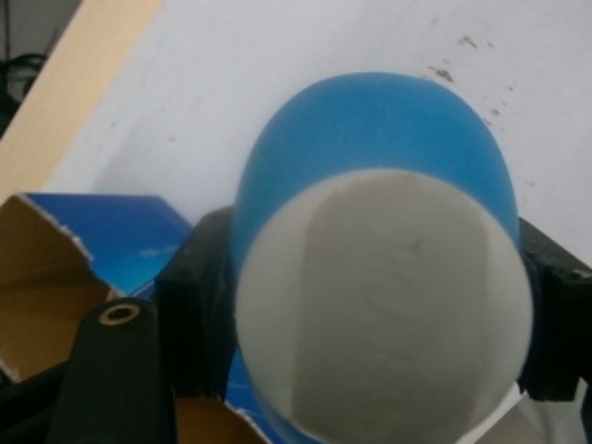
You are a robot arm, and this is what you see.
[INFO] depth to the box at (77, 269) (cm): 39.7
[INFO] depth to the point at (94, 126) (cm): 44.6
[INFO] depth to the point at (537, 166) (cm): 33.9
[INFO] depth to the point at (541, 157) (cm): 33.8
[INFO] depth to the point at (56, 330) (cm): 33.3
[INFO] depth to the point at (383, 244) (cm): 6.5
